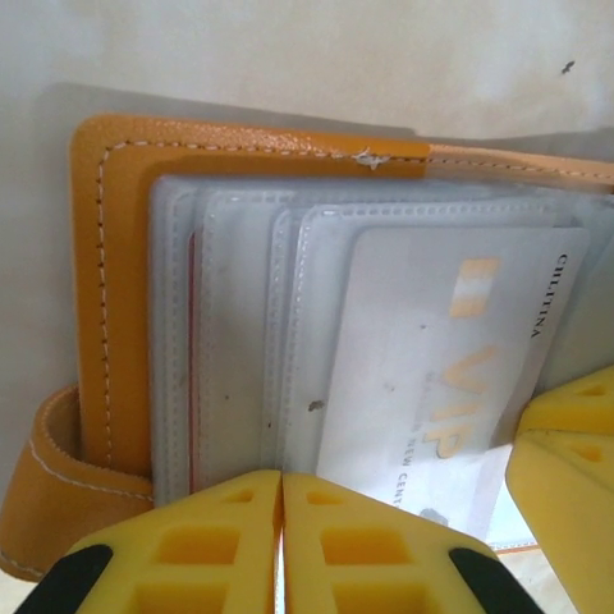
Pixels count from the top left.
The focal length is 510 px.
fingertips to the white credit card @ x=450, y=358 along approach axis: 1 centimeter
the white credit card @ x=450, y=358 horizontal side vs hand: Right
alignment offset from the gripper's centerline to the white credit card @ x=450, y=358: Right 1.2 inches, then up 0.9 inches
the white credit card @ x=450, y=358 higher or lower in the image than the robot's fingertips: Higher
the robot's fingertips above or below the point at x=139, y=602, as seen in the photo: Above
